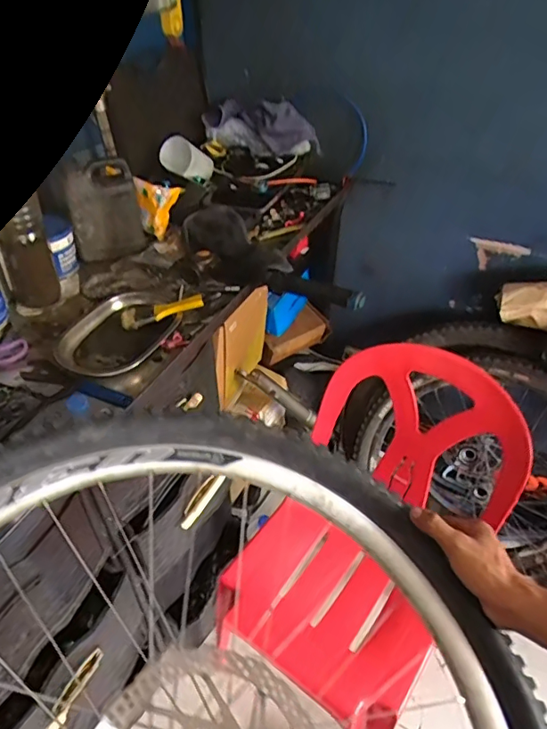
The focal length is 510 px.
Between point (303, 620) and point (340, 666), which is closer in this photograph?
point (340, 666)

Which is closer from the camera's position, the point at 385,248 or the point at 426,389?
the point at 426,389

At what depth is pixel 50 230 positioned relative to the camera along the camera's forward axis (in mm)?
998

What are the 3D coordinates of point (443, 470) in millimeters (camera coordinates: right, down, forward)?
(540, 336, 1612)

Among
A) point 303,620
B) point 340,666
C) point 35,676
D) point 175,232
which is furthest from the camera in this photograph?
point 175,232

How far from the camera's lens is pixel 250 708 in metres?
1.12

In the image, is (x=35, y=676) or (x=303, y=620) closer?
(x=35, y=676)

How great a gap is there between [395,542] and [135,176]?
2.841ft

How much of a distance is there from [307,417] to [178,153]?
0.70 meters

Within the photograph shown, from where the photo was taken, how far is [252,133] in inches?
46.93

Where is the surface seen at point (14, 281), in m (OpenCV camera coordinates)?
(-0.442, -0.142, 0.865)

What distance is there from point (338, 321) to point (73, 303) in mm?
853

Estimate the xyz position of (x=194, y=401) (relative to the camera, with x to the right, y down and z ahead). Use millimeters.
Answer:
(-137, 64, 880)

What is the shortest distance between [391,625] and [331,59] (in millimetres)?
1093

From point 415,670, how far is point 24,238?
94.7 centimetres

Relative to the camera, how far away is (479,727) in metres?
0.49

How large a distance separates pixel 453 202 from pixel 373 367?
469mm

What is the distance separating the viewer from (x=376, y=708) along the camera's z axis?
0.83 m

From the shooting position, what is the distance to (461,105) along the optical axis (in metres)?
0.80

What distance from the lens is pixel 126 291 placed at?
938 millimetres

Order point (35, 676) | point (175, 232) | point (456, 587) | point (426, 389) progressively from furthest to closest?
point (426, 389)
point (175, 232)
point (35, 676)
point (456, 587)

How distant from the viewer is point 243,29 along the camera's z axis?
1.15 m

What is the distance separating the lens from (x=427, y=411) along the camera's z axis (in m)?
1.38
